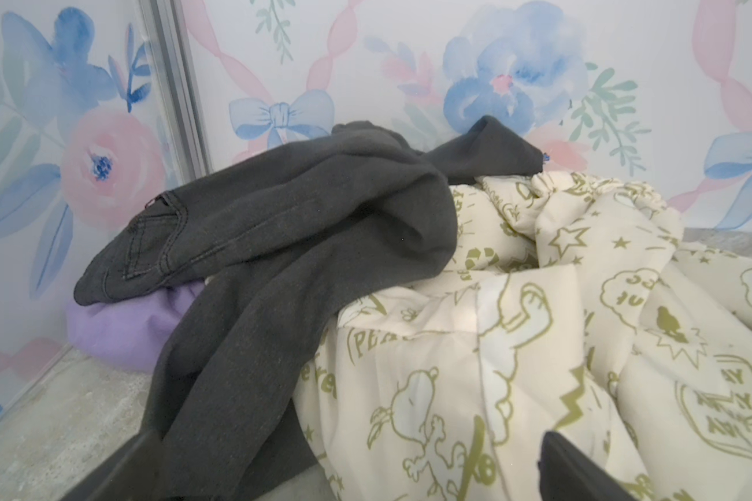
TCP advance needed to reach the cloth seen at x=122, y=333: 14.9 centimetres
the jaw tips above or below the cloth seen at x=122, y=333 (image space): Below
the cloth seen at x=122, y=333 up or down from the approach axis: Down
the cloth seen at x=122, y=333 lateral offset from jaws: Left by 15.2 centimetres
